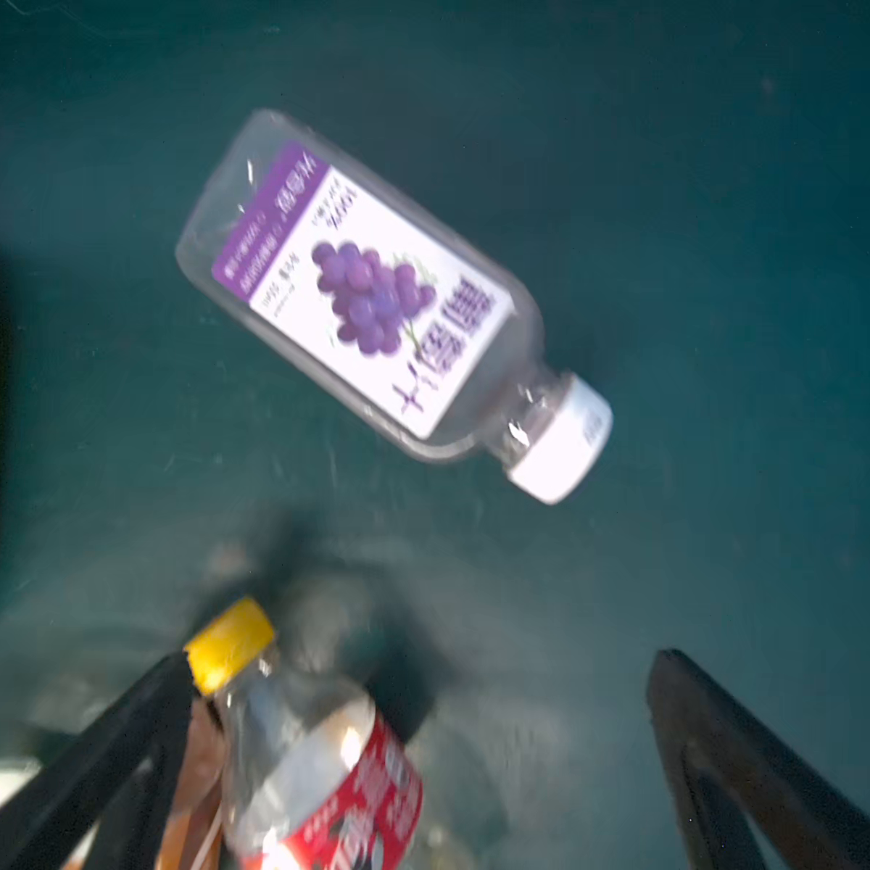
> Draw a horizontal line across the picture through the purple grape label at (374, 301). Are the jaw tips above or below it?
In the picture, the jaw tips are below the purple grape label at (374, 301).
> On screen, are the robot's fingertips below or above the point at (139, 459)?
The robot's fingertips appear below the point at (139, 459) in the shot.
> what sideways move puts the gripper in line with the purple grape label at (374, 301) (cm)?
For the purple grape label at (374, 301): 1.0 cm left.
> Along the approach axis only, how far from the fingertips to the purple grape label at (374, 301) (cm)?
Around 9.9 cm to go.
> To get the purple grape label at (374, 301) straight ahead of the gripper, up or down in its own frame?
In the tool frame, pointing straight at the purple grape label at (374, 301) requires the gripper to move up.
